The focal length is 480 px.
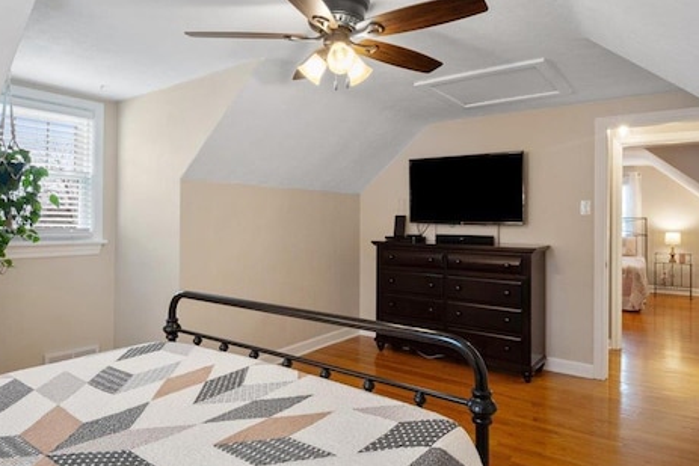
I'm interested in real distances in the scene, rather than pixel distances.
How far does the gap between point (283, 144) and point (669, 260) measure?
286 inches

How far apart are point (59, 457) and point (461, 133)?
407 cm

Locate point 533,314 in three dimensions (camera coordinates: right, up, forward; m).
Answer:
(1.45, -0.64, 3.81)

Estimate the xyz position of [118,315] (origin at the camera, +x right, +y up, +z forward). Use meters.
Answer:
(-1.89, -0.68, 3.85)

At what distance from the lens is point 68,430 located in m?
1.26

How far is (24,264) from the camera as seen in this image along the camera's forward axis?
3326 mm

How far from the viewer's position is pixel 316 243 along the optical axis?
462 cm

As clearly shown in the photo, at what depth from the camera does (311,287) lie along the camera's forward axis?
15.0 feet

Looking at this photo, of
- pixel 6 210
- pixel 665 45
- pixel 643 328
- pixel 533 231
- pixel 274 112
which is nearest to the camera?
pixel 665 45

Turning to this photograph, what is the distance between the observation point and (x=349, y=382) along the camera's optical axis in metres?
3.62

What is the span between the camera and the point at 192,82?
338 centimetres

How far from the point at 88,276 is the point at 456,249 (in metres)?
2.98

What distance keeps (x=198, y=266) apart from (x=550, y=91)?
9.70 feet

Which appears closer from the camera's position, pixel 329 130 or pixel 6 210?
pixel 6 210

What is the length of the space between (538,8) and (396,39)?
79cm

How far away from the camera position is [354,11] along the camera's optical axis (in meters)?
2.10

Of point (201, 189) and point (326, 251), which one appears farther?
point (326, 251)

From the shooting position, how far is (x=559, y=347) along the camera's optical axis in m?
4.03

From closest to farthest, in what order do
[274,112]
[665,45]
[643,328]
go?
[665,45] < [274,112] < [643,328]

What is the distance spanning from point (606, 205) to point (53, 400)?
12.7ft

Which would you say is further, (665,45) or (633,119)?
(633,119)

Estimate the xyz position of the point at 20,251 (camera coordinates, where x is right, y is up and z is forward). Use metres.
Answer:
(-2.30, -0.13, 3.28)

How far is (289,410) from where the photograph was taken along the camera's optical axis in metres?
1.41
